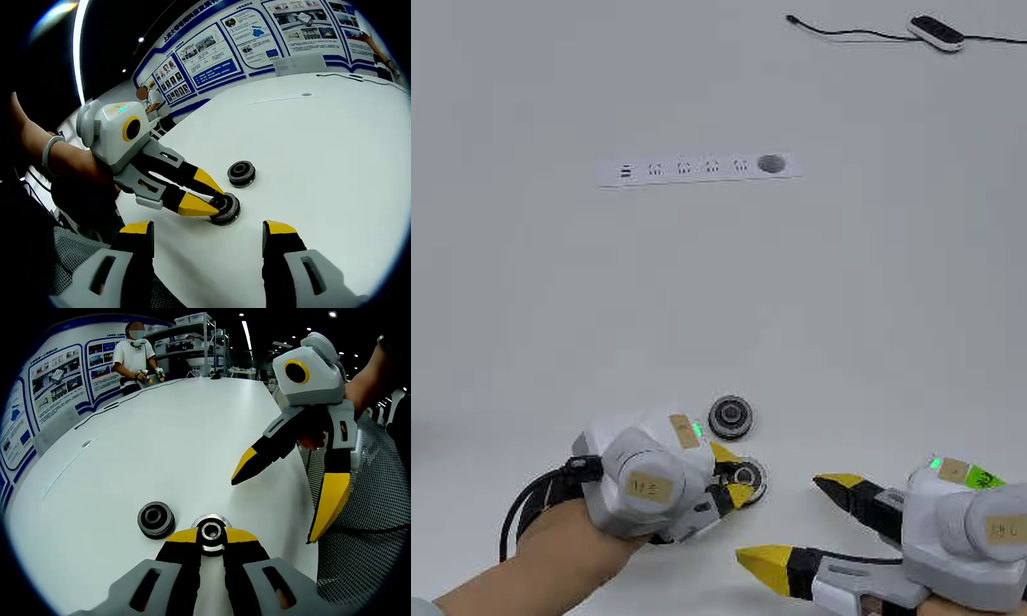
The distance from the camera to the wheel seen at [211, 531] is 13 cm.
Seen from the camera, the dark disc seen at [155, 518] lies at a depth of 14 cm.
The point at [138, 561] is at a depth of 11 cm.
The front-to-back separation from the point at [131, 484] back to the point at [224, 455] is 5 cm.
The z-distance from the camera to the point at [218, 486] is 19 cm.
Between the point at [220, 359] and the point at [176, 461], the one lying at greater depth is the point at [220, 359].
